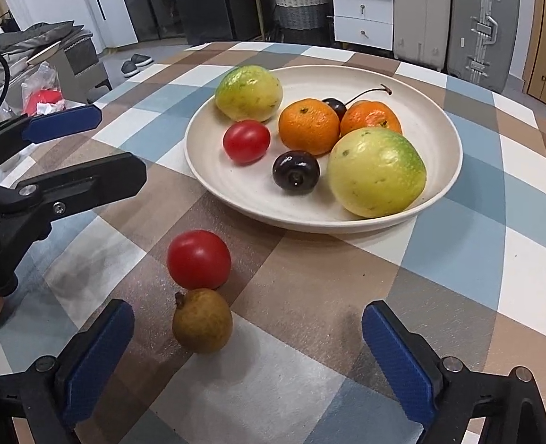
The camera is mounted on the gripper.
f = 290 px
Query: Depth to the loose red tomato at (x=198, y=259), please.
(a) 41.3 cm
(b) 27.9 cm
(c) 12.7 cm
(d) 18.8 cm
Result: (c) 12.7 cm
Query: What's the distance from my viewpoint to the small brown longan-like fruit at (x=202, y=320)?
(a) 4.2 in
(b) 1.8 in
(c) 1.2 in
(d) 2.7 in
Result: (a) 4.2 in
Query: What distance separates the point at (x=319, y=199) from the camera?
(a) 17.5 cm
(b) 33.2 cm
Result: (a) 17.5 cm
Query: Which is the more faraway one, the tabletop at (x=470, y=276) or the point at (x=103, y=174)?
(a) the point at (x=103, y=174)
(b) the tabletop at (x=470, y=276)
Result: (b) the tabletop at (x=470, y=276)
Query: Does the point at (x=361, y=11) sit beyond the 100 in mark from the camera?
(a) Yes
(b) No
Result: (b) No
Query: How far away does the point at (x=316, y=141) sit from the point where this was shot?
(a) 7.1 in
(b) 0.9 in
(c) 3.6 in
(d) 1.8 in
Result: (a) 7.1 in
